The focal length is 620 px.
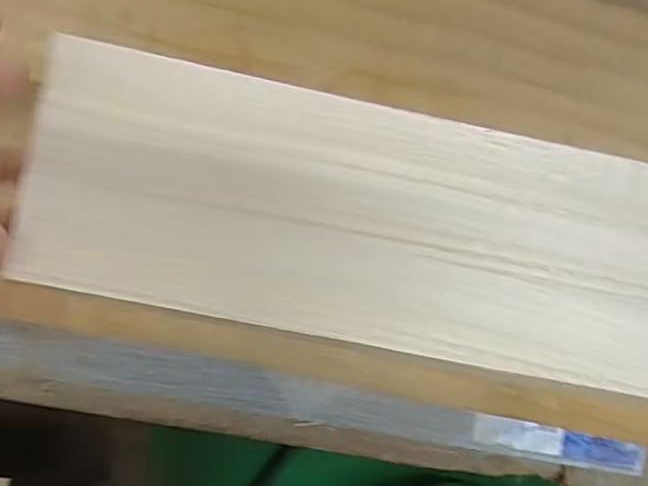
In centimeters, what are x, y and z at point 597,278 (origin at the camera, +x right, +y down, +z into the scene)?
(11.2, 1.5, 24.8)

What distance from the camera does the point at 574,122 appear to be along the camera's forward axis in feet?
1.209

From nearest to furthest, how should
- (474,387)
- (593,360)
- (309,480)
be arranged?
(593,360) < (474,387) < (309,480)

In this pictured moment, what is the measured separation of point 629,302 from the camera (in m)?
0.247

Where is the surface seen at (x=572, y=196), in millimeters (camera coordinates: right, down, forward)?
(100, -18, 250)

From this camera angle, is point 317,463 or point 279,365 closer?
point 279,365

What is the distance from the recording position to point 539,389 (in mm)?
335

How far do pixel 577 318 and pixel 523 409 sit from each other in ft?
0.368

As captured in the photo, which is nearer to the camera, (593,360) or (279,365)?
(593,360)

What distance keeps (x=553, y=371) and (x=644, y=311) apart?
0.149 feet

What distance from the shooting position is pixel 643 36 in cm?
37.4

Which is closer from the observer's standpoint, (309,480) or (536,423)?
(536,423)

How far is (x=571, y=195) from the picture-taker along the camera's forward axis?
0.821 ft

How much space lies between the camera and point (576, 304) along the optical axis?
0.805 ft

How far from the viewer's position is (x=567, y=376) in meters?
0.240

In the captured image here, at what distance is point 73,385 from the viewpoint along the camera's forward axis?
34.4 centimetres

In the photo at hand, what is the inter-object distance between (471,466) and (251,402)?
13.2 cm

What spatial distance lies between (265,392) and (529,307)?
162 mm

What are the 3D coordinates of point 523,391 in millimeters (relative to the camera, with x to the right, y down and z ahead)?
(113, 84, 336)

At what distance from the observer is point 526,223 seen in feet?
0.813

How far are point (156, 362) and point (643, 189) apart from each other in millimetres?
255

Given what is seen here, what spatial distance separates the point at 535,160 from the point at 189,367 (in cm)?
21.0

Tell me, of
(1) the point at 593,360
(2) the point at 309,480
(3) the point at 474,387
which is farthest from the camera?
(2) the point at 309,480
